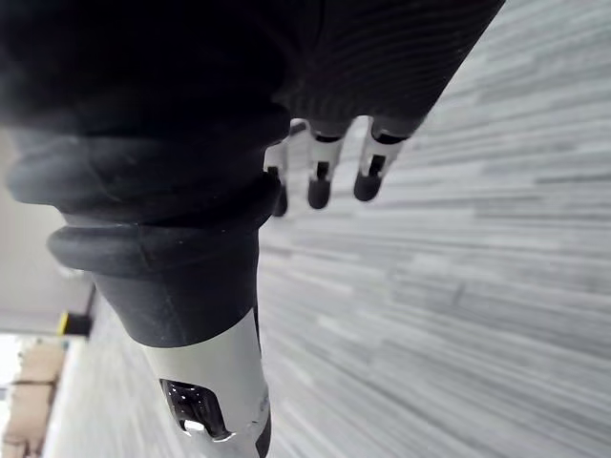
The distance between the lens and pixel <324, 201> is 233 mm.
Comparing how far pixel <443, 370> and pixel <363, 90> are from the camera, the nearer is pixel <363, 90>.
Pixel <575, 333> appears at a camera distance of 413 mm.
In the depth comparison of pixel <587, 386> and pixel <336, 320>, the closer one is pixel <587, 386>.
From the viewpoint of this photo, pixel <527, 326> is 460 mm away.
